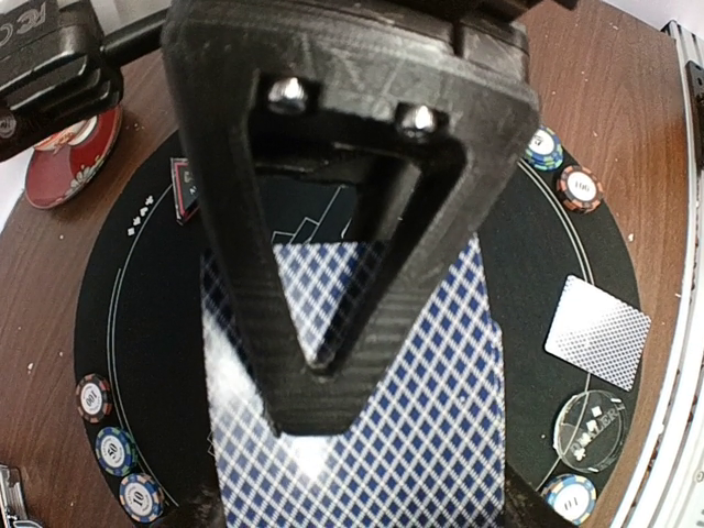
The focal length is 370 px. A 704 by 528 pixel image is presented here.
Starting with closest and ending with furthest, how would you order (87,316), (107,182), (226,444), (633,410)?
1. (226,444)
2. (633,410)
3. (87,316)
4. (107,182)

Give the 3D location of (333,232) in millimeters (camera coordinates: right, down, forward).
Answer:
(-20, -31, 272)

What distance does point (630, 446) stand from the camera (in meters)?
0.210

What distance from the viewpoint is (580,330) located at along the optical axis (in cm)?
23.6

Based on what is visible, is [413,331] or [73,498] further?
[73,498]

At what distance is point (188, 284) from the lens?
26.9 cm

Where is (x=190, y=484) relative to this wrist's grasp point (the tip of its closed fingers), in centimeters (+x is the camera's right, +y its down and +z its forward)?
(-12.8, 10.4, 13.3)

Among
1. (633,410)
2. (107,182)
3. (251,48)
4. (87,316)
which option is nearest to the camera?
(251,48)

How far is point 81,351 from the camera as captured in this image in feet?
0.855

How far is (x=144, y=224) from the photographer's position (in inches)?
11.35

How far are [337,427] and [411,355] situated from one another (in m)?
0.021

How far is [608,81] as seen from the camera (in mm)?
303

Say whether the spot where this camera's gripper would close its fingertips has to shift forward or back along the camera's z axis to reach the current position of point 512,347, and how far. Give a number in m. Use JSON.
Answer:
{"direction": "forward", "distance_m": 0.145}

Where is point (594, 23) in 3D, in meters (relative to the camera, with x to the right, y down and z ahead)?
(0.301, -0.323, 0.334)

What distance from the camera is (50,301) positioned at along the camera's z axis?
279 mm

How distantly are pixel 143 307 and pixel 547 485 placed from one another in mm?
337

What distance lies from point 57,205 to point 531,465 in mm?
486

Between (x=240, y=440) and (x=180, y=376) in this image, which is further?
(x=180, y=376)

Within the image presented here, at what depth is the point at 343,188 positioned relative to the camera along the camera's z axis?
0.281 m

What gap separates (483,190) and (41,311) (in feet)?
1.349

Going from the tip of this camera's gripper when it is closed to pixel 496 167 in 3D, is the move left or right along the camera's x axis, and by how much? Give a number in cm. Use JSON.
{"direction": "right", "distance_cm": 2.3}

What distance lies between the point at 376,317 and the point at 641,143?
1.235ft

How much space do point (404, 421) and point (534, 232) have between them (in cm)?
23.6

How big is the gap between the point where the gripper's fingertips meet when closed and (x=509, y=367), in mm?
174

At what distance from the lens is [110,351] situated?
259mm

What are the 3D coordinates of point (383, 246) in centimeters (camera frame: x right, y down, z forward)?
(0.5, -0.6, 7.6)

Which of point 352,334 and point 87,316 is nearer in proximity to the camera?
point 352,334
